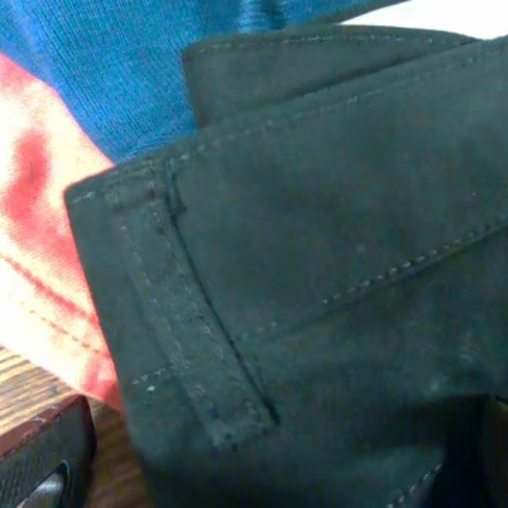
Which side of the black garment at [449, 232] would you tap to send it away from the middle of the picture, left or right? left
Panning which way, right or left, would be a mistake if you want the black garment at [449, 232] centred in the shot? left
